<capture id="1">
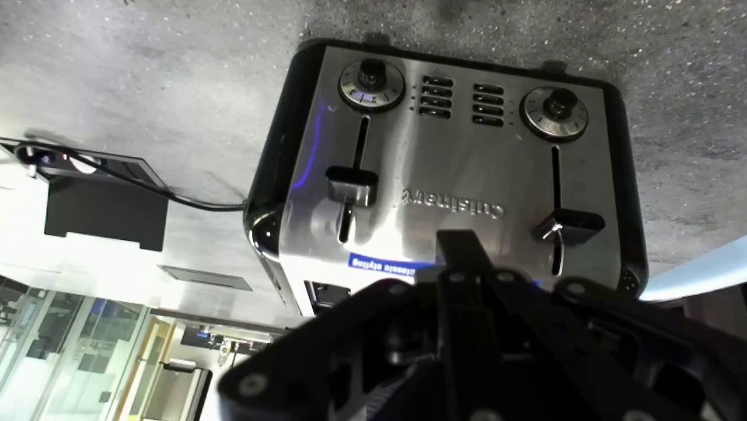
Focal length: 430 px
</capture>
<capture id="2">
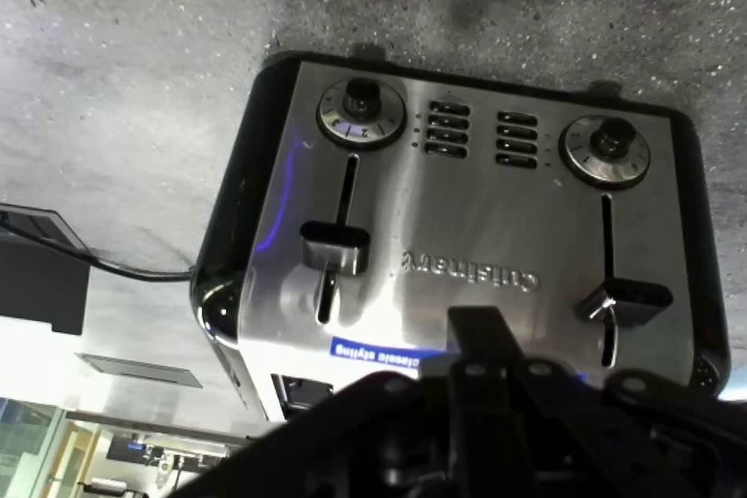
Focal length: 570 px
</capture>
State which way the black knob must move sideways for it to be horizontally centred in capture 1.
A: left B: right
A

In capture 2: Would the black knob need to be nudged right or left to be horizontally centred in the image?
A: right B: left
B

